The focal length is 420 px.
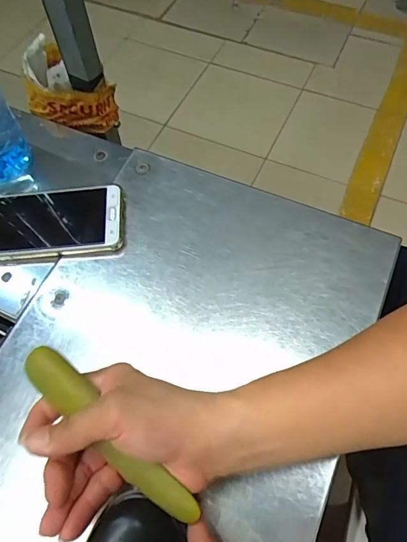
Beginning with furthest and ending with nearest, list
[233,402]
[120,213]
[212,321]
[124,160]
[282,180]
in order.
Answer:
[282,180] > [124,160] > [120,213] > [212,321] > [233,402]

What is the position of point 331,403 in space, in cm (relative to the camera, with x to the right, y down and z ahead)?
(8.3, 8.6, 27.2)

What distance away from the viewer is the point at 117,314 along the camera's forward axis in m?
0.397

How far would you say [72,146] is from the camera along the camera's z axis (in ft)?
1.611

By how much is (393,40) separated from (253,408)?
76.42 inches

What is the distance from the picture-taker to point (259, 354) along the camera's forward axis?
1.231 ft

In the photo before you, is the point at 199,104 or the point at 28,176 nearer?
the point at 28,176

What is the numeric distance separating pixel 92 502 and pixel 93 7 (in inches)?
66.73

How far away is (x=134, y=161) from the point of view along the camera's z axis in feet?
1.529

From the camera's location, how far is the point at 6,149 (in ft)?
1.563

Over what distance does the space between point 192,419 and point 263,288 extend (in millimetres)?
163

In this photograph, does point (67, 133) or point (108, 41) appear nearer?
point (67, 133)

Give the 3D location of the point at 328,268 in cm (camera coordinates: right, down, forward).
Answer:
(11.9, -0.2, 40.0)

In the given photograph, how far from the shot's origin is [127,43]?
1605 mm

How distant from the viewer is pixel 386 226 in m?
1.354

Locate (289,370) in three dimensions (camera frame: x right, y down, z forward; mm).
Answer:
(62, 72, 302)

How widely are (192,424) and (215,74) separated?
160.2cm

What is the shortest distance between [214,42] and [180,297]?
1620 millimetres

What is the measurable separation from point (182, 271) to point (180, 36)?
5.262ft

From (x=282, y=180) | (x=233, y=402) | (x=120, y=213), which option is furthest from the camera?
(x=282, y=180)

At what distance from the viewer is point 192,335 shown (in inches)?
15.20

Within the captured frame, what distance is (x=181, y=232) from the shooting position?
42.5cm

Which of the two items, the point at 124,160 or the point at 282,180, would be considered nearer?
the point at 124,160
